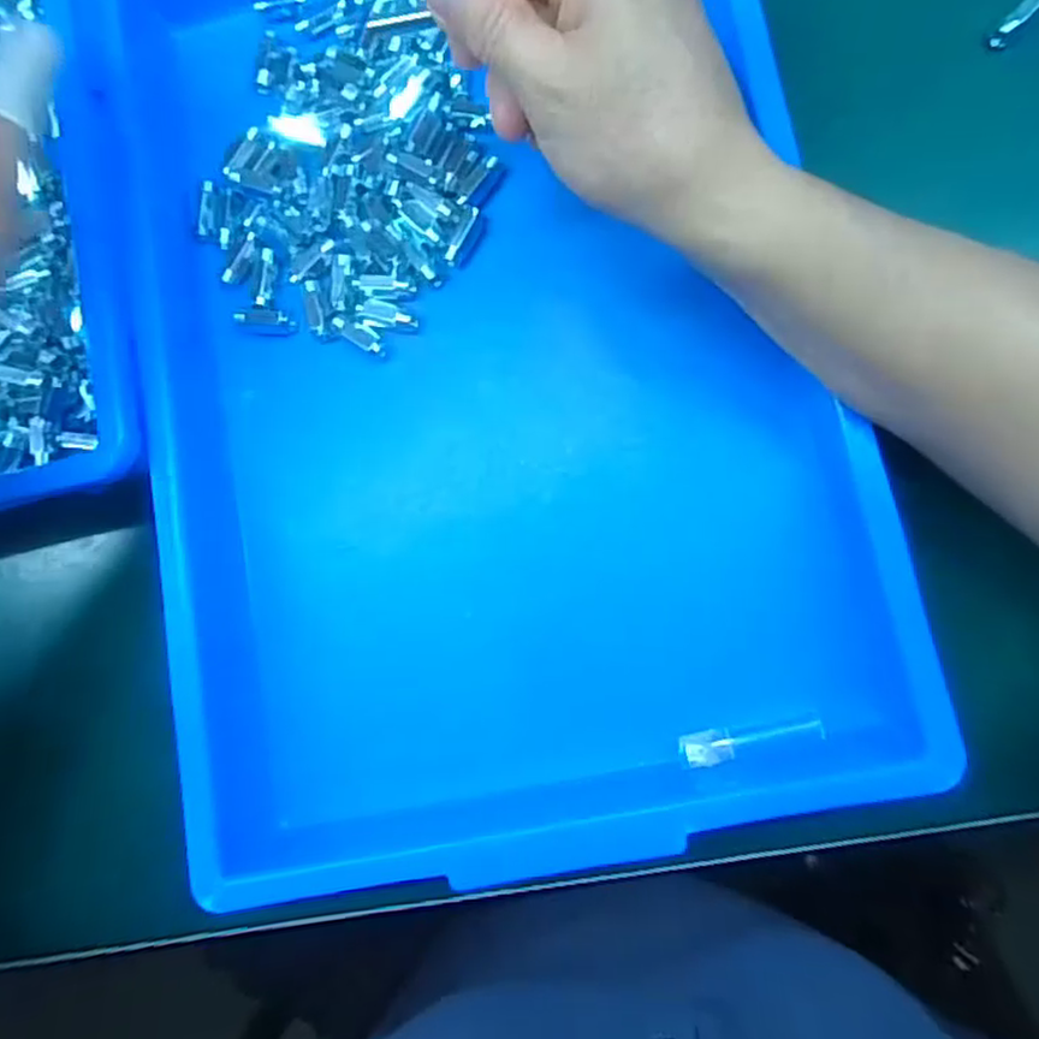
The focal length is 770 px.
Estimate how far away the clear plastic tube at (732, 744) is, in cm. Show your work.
Opposite edges: (680, 755), (822, 724)
True size ≈ 5.7 cm
Size in the image = sqrt((822 - 680)^2 + (755 - 724)^2) = 145 px
Depth = focal length * true size / size in the image = 770 * 5.7 / 145 = 30.3 cm
